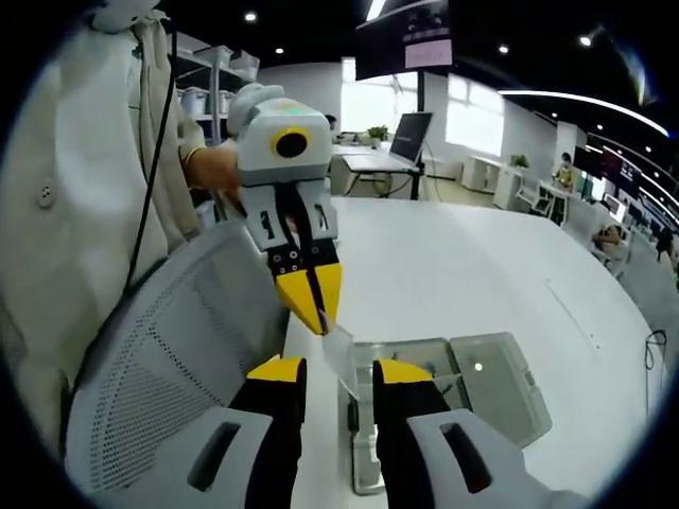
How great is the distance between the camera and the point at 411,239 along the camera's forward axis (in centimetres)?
52.7

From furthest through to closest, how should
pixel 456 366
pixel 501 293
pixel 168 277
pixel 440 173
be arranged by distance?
1. pixel 440 173
2. pixel 501 293
3. pixel 456 366
4. pixel 168 277

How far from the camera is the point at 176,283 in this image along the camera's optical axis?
0.604ft

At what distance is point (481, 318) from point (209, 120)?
233.6 centimetres

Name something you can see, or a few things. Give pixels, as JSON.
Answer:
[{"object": "open clear plastic box", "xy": [490, 384]}, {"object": "divider", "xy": [340, 358]}]

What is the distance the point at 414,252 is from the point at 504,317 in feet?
0.786

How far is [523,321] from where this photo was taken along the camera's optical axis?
0.287m

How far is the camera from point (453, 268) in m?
0.424

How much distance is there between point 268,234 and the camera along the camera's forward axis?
6.32 inches

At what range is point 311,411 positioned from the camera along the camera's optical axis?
0.659 feet

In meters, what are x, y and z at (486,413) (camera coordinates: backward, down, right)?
(-0.157, 0.162, 0.154)

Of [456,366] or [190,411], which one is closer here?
[190,411]

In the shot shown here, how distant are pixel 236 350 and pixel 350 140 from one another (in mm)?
3502

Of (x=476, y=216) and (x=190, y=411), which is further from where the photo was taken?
(x=476, y=216)

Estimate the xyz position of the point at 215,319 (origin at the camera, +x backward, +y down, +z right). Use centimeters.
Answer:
(-22.9, 7.1, -14.6)

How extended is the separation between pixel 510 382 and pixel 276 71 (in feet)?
17.900

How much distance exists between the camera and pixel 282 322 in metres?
0.330

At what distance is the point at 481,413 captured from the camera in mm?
158
